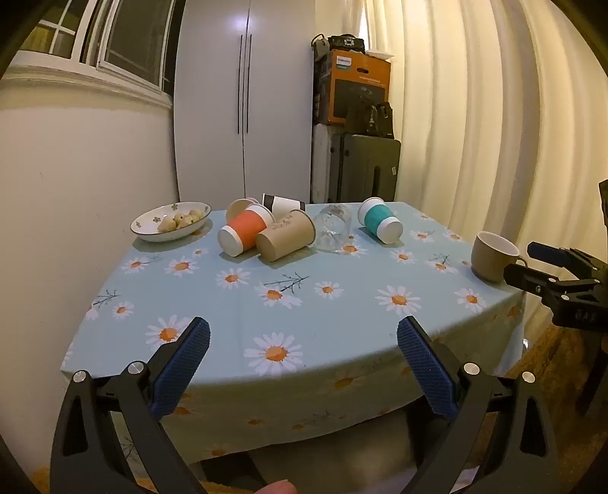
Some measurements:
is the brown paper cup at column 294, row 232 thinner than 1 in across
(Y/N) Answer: N
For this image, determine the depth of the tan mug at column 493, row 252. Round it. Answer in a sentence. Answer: It's roughly 12 in from the lens.
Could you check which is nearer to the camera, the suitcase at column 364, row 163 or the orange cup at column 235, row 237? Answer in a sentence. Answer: The orange cup is closest.
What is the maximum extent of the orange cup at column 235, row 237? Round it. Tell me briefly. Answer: Maybe 4 in.
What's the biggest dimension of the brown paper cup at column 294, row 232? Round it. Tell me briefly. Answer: Somewhere around 4 in.
